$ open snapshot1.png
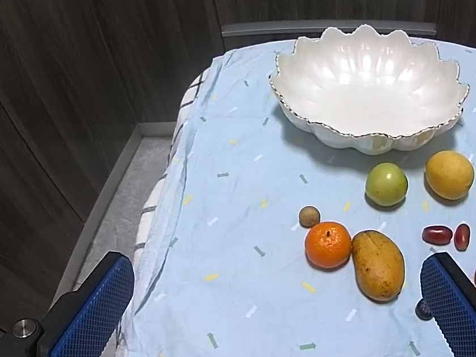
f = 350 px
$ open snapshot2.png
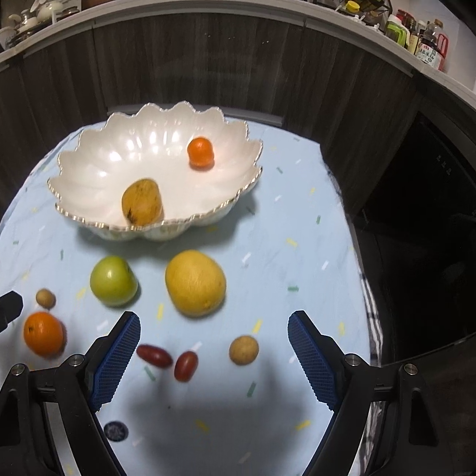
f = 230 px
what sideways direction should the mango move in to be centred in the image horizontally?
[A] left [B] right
[B] right
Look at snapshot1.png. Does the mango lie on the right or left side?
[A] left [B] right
[B] right
